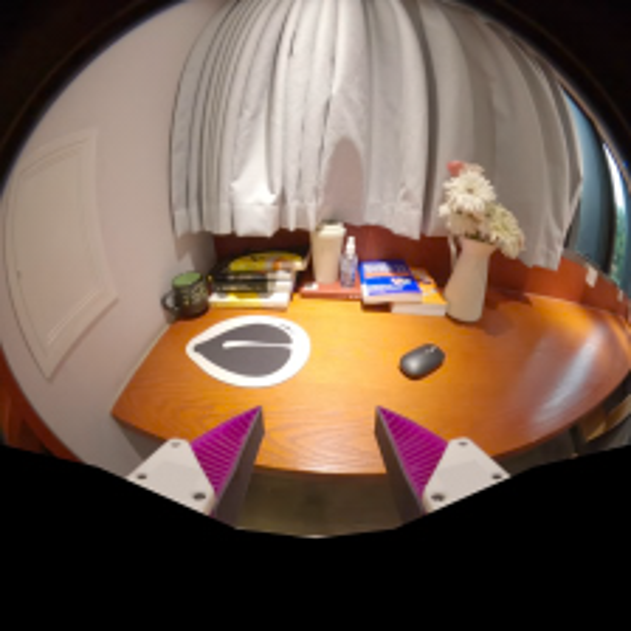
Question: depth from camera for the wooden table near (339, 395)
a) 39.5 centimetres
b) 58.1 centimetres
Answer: a

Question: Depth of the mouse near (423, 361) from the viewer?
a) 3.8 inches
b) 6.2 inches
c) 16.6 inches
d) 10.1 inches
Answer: c

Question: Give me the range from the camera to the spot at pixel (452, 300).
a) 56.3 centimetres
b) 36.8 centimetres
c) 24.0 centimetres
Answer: a

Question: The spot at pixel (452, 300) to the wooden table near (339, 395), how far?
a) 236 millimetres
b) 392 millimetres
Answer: b

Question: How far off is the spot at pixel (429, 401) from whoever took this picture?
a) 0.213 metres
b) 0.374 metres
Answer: b

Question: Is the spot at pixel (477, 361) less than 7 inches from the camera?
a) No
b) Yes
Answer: a

